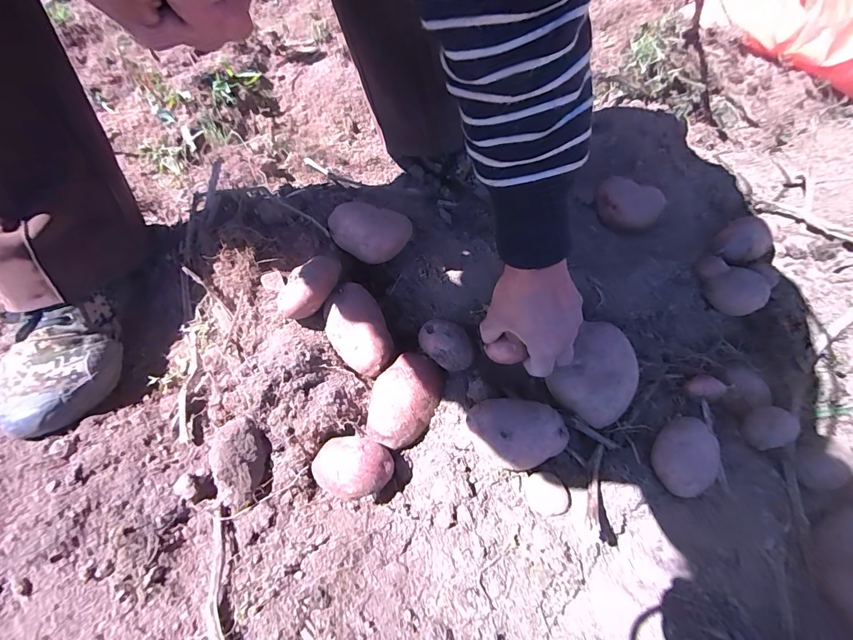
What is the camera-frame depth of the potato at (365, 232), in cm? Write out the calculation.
Edge pixels: (329, 232), (413, 232)
Real size across the line of sight ≈ 9.3 cm
Size in the image = 413 - 329 = 84 px
Focal length ≈ 400 px
Depth = focal length × real size / size in the image = 400 × 9.3 / 84 = 44.3 cm
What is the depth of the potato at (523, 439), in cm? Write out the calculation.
Edge pixels: (470, 434), (569, 434)
Real size across the line of sight ≈ 8.6 cm
Size in the image = 569 - 470 = 99 px
Depth = focal length × real size / size in the image = 400 × 8.6 / 99 = 34.7 cm
